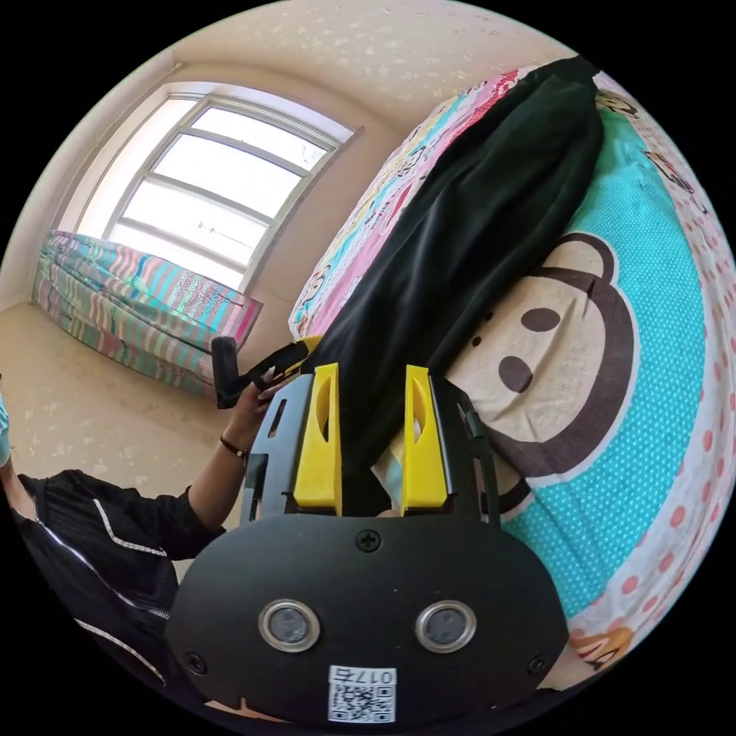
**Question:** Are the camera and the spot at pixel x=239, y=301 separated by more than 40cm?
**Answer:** Yes

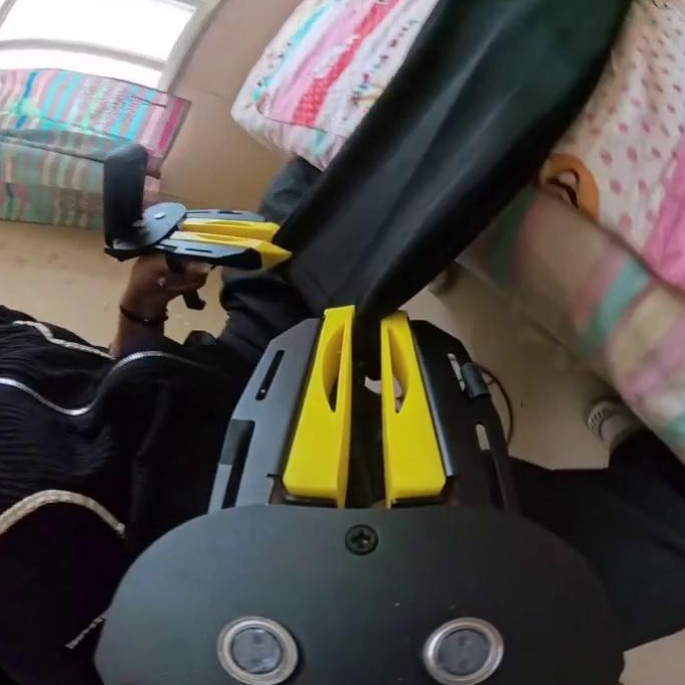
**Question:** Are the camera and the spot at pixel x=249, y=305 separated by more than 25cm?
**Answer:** Yes

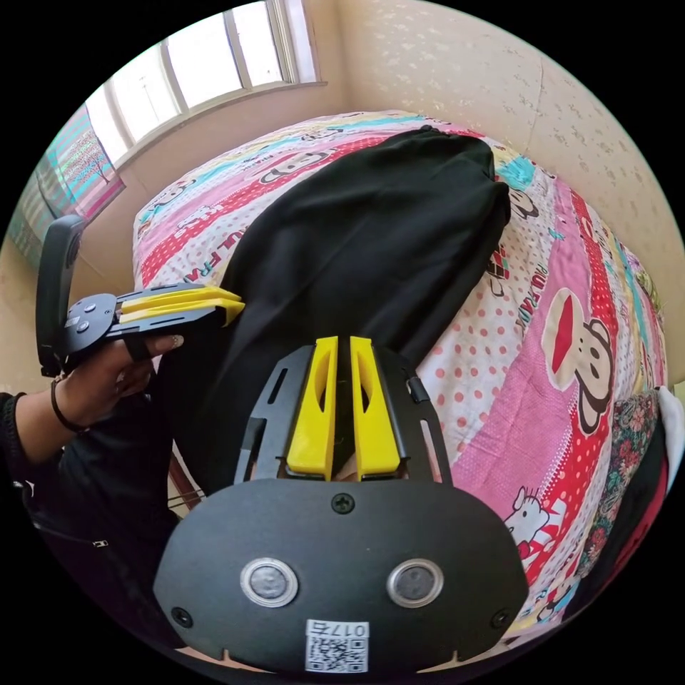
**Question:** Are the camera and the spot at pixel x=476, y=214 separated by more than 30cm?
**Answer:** No

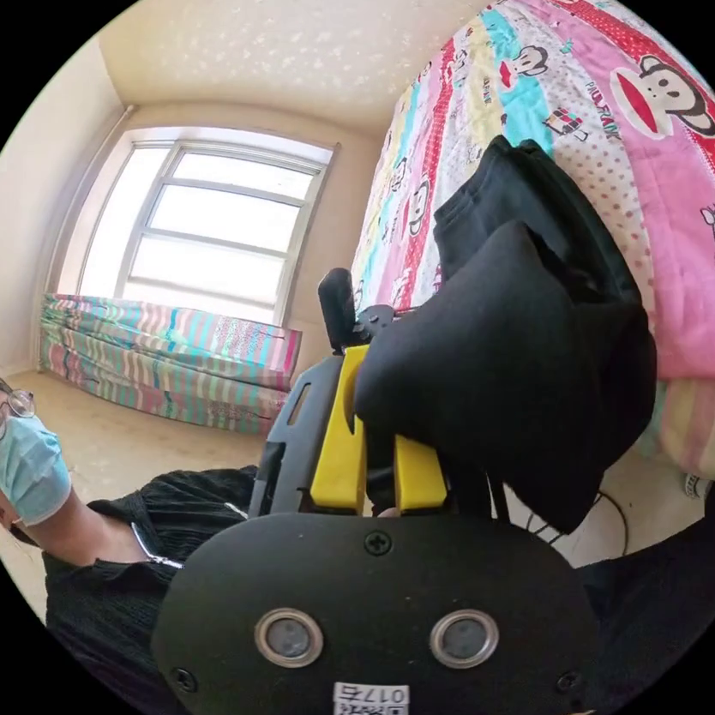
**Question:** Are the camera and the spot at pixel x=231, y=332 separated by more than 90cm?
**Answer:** Yes

